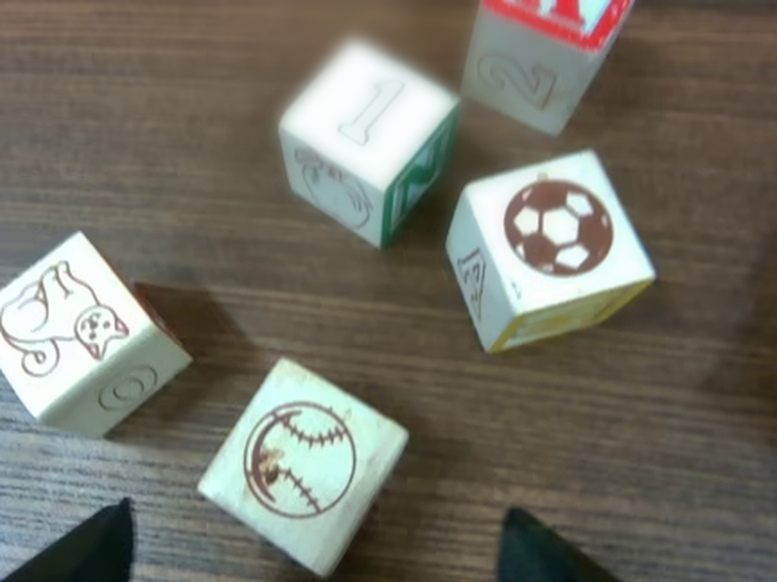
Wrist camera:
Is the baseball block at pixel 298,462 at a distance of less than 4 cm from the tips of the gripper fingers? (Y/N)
Y.

